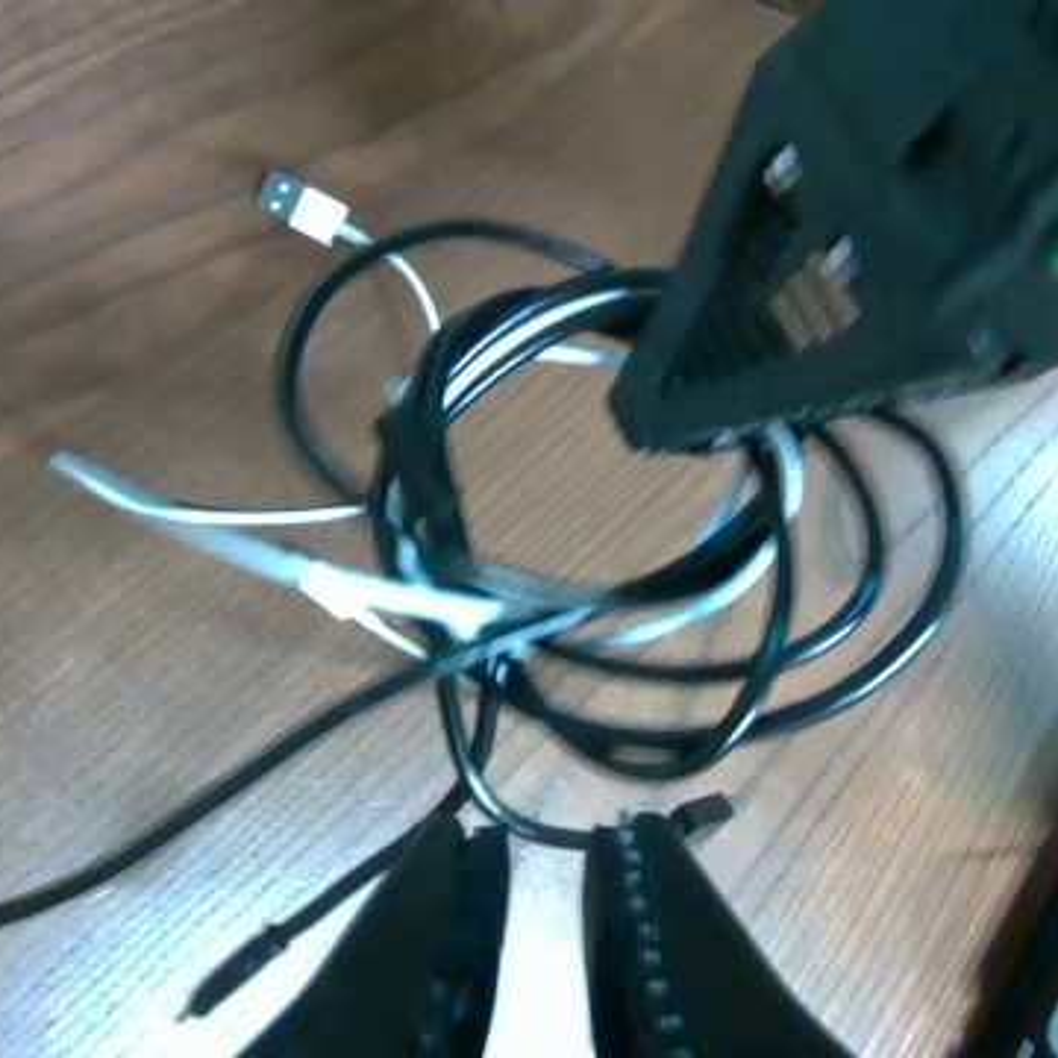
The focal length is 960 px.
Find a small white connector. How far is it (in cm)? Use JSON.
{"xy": [304, 207], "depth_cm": 30.4}
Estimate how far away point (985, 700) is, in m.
0.413
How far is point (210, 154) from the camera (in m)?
0.295
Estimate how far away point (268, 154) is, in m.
0.304
